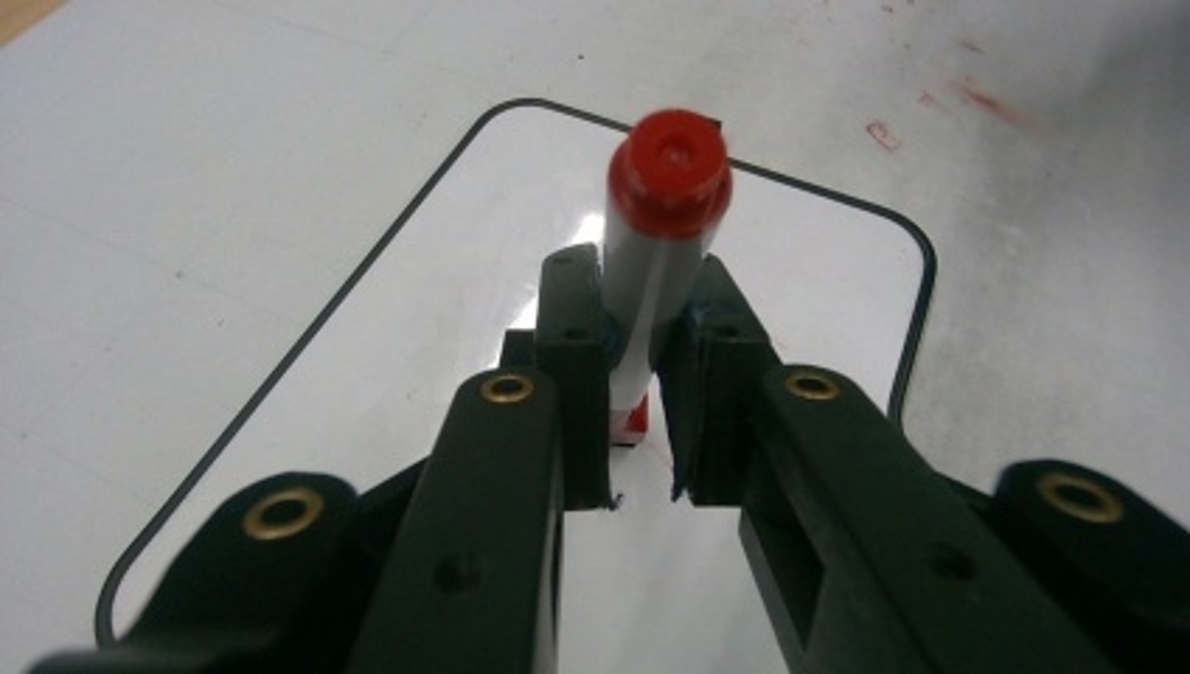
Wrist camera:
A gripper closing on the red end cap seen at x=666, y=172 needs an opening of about 0.5 in.
